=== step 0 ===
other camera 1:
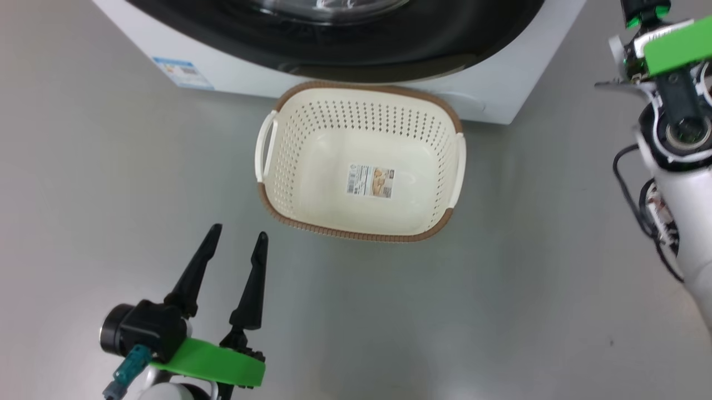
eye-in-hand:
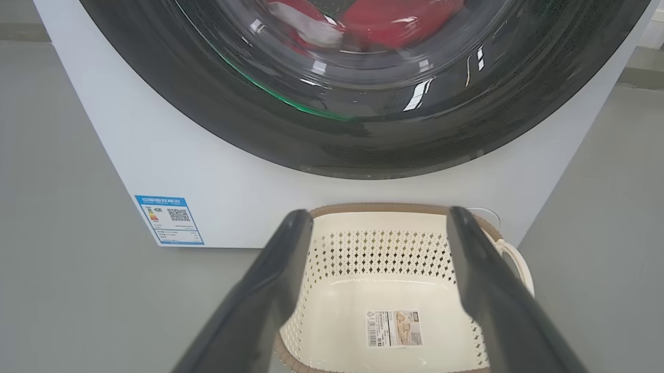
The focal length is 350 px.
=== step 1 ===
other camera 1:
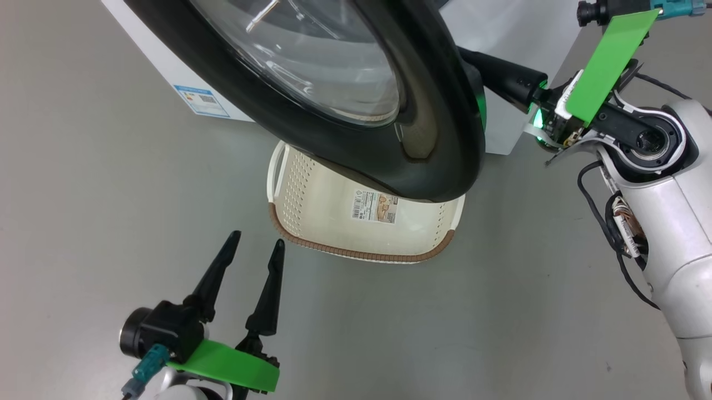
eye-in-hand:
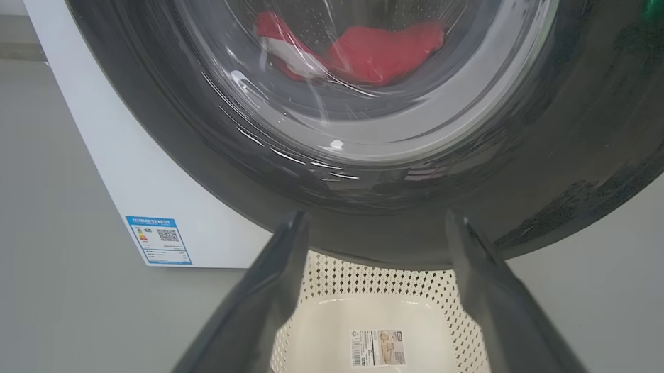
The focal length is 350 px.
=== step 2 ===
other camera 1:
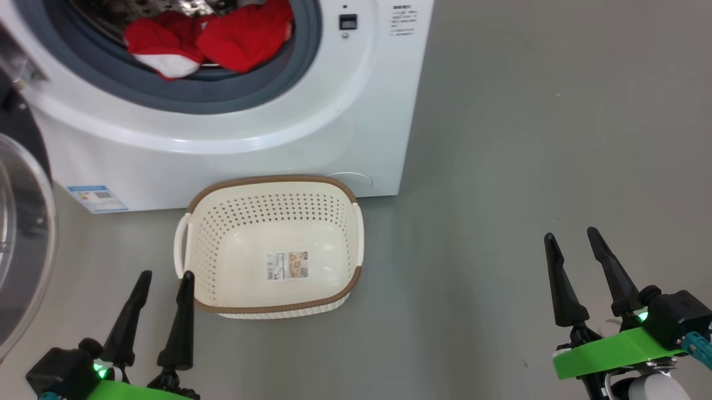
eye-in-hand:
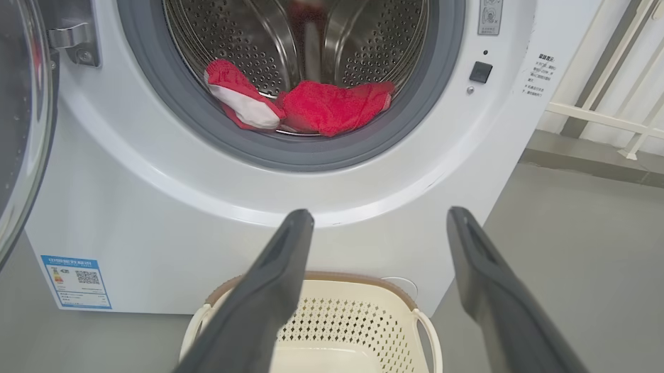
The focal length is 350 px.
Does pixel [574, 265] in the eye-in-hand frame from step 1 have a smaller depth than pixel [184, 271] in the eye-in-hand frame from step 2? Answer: no
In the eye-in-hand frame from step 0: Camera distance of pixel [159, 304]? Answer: around 50.1 centimetres
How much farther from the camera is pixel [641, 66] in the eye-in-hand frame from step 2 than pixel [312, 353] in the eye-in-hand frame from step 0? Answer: 77.5 centimetres
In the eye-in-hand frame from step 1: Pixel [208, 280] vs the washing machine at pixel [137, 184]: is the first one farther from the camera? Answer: yes
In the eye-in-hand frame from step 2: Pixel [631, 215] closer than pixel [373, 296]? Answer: no
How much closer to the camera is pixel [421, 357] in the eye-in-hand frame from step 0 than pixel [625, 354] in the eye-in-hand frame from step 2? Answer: 24.1 centimetres
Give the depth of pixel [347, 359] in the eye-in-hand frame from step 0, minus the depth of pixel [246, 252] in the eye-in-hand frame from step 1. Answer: -9.3 centimetres
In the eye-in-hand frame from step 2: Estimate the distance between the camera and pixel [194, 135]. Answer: around 43.2 centimetres
